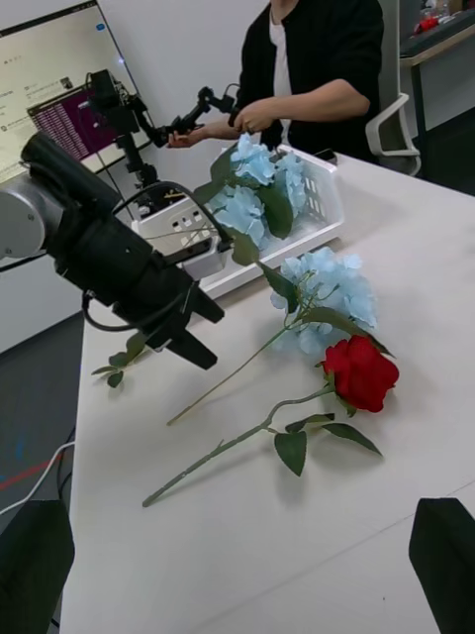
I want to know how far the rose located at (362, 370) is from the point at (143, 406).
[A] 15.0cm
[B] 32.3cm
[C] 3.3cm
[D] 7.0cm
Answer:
[B]
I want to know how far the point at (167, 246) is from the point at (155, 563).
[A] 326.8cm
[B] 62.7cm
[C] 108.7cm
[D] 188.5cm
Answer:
[B]
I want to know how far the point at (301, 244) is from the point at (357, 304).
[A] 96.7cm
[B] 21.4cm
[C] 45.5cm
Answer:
[B]
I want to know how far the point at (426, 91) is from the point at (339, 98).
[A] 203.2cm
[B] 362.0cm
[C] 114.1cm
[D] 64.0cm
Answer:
[A]
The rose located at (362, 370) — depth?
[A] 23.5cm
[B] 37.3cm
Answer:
[B]
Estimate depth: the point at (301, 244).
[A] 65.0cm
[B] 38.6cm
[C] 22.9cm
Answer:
[A]
